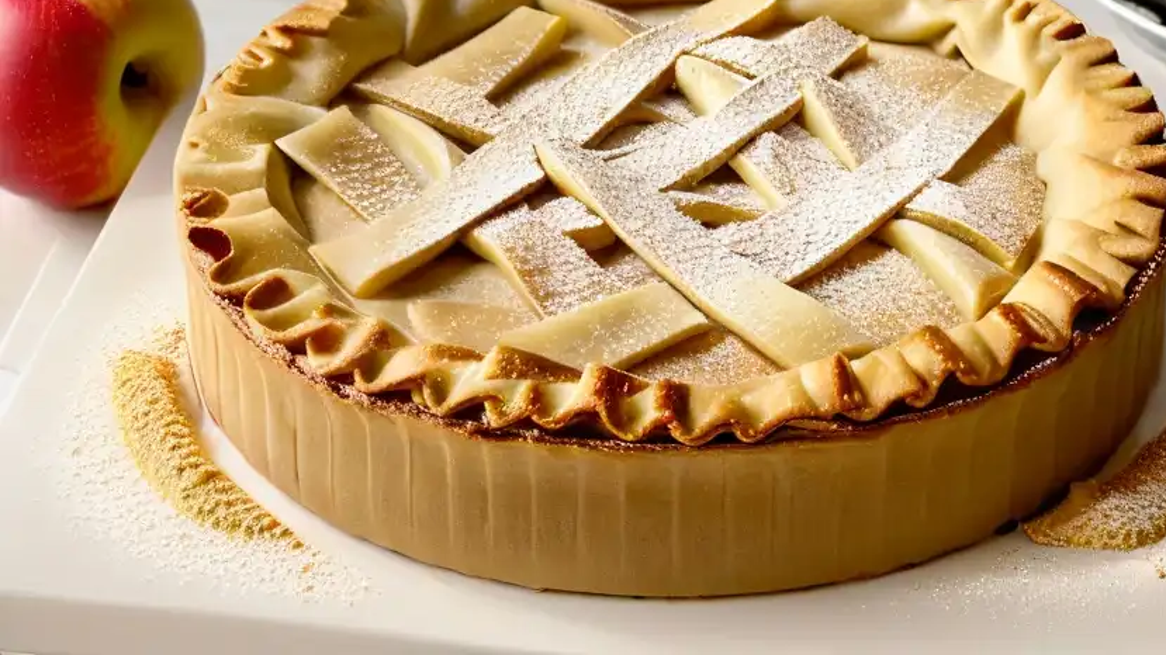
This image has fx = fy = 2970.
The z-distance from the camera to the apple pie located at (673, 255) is seventy-three centimetres.
